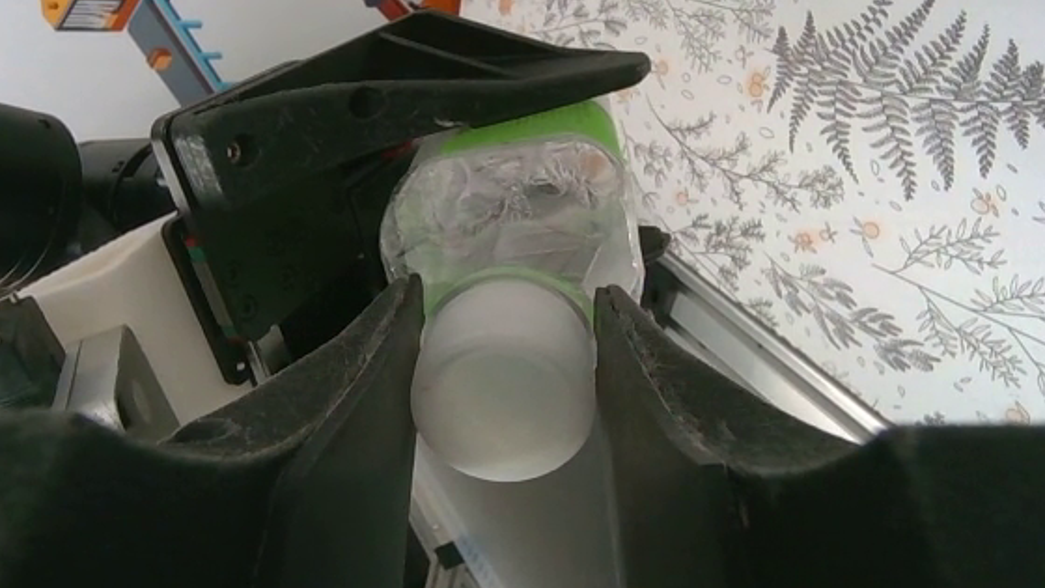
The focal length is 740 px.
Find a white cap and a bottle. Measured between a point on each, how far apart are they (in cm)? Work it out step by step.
White cap: at (504, 368), depth: about 12.4 cm
Bottle: at (508, 215), depth: about 16.6 cm
Gap across the image: about 2.5 cm
Depth gap = 16.6 - 12.4 = 4.2 cm
Distance = sqrt(gap across the image^2 + depth gap^2) = sqrt(2.5^2 + 4.2^2) = 4.9 cm
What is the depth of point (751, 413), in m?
0.080
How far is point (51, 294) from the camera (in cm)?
15.6
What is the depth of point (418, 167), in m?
0.177
